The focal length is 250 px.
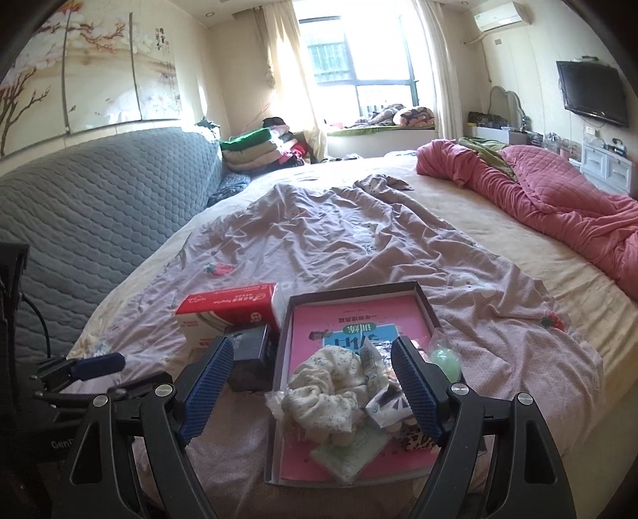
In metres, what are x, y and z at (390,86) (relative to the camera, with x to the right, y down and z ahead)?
(1.117, -2.755, 2.738)

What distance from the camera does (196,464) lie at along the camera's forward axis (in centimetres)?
21.3

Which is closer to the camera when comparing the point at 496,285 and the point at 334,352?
the point at 334,352

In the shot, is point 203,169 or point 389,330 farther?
point 203,169

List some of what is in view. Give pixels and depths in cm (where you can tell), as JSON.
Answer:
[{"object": "cream floral scrunchie", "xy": [331, 379], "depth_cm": 20.9}, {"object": "grey quilted headboard", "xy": [99, 207]}, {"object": "clear bag", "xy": [446, 357]}, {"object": "shallow grey tray", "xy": [358, 289], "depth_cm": 41.2}]

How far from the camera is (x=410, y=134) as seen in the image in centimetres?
254.3

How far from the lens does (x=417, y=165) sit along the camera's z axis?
44.42 inches

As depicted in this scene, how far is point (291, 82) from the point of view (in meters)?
2.092

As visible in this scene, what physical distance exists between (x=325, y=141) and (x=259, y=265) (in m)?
2.349

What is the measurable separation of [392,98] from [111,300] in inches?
155.10

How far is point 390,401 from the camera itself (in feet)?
0.620

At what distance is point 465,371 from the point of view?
25.8 centimetres

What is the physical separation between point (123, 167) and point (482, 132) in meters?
3.318

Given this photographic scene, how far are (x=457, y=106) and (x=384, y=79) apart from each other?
3.973 ft

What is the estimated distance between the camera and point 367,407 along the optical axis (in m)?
0.183

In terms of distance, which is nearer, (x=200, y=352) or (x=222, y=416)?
(x=222, y=416)

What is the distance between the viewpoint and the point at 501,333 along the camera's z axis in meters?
0.286

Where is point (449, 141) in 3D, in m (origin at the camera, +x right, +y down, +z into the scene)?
(0.665, -0.645, 0.951)
